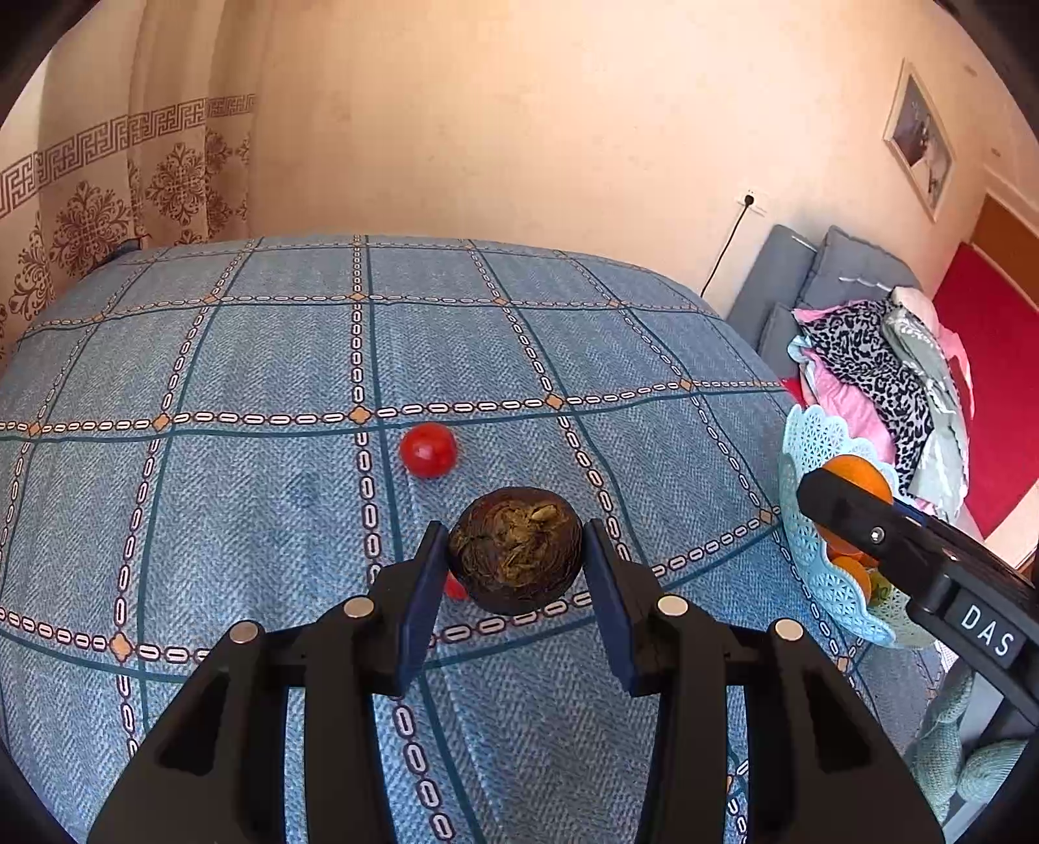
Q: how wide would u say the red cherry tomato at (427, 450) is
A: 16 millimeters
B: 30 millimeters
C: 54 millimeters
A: B
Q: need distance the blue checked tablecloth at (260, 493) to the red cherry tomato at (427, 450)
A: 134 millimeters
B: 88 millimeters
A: B
